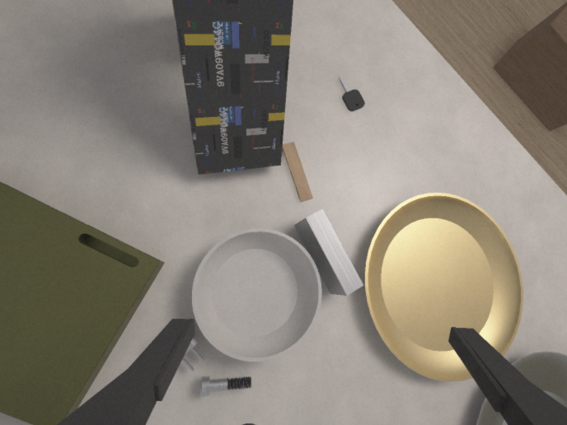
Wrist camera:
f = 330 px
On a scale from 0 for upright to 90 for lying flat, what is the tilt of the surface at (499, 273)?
65°

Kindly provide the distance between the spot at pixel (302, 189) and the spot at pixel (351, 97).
5.9 inches

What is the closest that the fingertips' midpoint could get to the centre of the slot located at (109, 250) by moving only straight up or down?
5.4 inches

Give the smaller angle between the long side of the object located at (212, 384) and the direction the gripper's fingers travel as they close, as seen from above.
2°

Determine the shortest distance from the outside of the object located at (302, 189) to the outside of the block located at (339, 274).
0.8 inches

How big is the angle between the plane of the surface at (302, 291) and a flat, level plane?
48°

